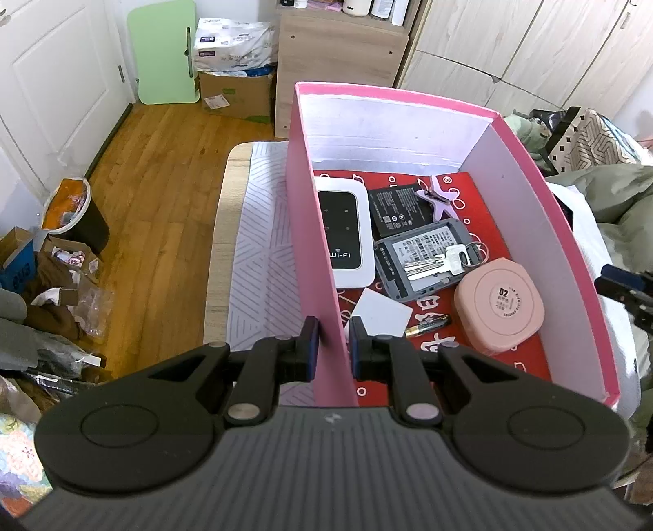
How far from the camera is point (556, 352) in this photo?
0.20 meters

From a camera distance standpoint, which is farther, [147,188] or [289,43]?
[147,188]

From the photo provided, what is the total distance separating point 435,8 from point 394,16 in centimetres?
17.2

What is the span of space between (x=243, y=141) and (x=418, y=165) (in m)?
1.13

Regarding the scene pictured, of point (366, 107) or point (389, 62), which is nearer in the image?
point (366, 107)

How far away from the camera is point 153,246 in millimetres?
958

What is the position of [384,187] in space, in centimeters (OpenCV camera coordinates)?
(5.2, -6.7, 29.2)

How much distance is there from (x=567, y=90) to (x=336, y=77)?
1.01 meters

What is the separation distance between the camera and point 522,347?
0.718 feet

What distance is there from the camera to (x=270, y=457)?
0.153 feet

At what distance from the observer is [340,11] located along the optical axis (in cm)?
83.2

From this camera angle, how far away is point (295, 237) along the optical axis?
234mm

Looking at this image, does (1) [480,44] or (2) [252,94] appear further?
(2) [252,94]

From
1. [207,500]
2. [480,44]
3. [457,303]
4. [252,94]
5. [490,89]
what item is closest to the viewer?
[207,500]

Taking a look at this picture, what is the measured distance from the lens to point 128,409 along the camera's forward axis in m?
0.05

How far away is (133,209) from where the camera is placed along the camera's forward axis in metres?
1.01

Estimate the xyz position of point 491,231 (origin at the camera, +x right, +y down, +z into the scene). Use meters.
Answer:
(0.161, -0.024, 0.275)

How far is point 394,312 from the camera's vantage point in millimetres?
217

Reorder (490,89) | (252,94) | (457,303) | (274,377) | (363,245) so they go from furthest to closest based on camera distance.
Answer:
(252,94), (490,89), (363,245), (457,303), (274,377)

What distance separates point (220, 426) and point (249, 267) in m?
0.20

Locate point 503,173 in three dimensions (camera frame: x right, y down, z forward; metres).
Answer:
(0.171, -0.081, 0.259)

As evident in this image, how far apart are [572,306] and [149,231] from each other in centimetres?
118.3

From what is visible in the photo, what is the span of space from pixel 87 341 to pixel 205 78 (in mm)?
1165
